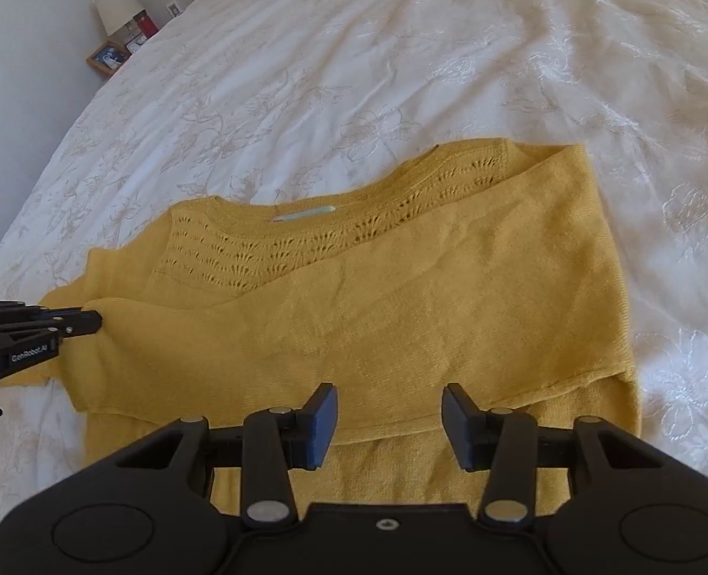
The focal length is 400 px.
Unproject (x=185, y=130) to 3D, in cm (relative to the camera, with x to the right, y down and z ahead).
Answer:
(-22.5, -20.7, 47.4)

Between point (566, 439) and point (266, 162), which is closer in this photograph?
point (566, 439)

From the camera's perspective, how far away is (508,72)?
0.293m

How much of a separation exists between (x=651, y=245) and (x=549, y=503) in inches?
5.96

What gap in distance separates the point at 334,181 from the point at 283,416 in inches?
9.07

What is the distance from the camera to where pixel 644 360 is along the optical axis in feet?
0.488

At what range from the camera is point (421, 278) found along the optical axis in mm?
219

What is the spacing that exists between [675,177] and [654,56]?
0.525ft

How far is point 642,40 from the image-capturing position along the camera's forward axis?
257 millimetres

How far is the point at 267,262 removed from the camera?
277 millimetres

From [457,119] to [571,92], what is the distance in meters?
0.096

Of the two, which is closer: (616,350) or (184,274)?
(616,350)

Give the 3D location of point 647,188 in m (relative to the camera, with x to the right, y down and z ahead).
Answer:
(0.177, -0.064, 0.195)

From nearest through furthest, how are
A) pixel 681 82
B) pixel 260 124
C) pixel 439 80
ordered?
pixel 681 82, pixel 439 80, pixel 260 124

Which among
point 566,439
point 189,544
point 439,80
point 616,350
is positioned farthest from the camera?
point 439,80

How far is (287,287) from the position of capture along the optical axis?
25.5 centimetres

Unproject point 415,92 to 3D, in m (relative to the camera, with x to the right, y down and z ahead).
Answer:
(0.051, -0.171, 0.321)

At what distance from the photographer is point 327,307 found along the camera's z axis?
0.771 ft

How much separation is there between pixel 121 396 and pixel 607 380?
30.7 cm

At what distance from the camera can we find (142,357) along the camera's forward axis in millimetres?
252

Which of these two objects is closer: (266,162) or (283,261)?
(283,261)

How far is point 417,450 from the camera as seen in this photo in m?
0.171

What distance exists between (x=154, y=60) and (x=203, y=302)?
0.873 m
